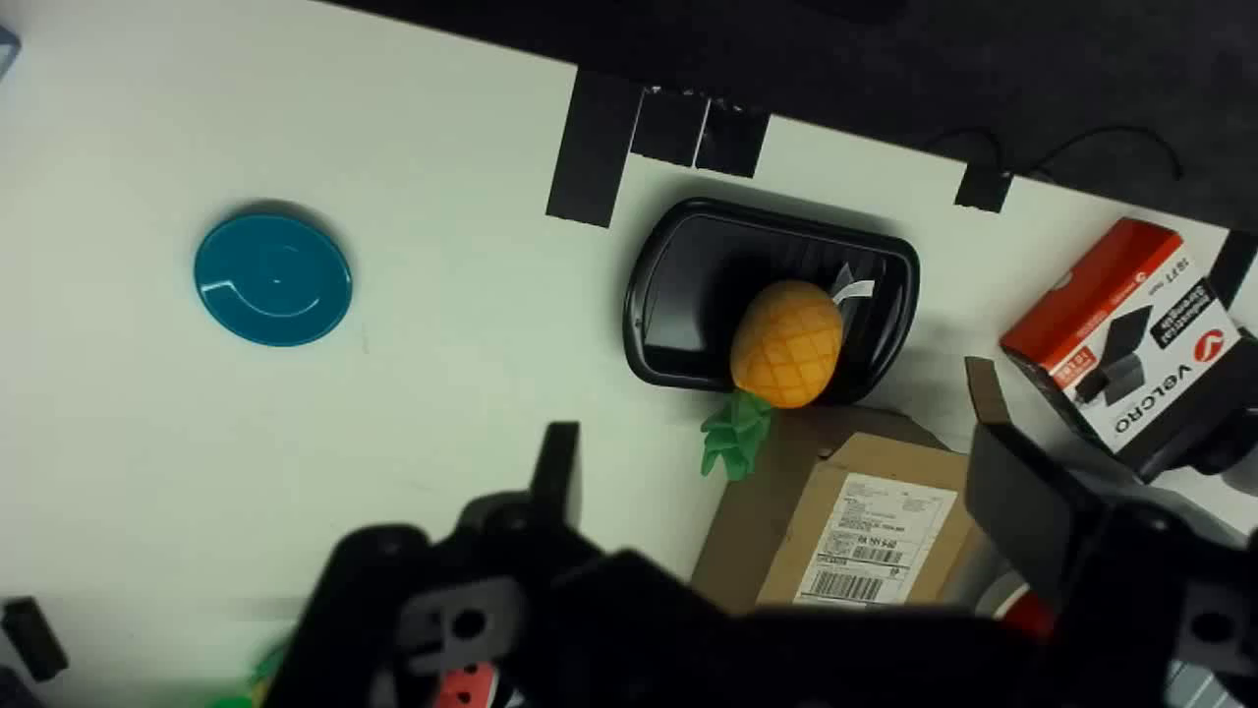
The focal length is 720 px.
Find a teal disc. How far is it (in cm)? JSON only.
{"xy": [273, 280], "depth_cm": 50.4}
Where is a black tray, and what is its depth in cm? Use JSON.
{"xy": [678, 367], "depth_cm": 59.6}
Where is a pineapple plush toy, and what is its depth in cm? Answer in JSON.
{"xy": [788, 345], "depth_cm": 53.9}
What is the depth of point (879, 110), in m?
1.394
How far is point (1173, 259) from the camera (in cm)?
62.6
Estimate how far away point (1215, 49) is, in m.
1.512
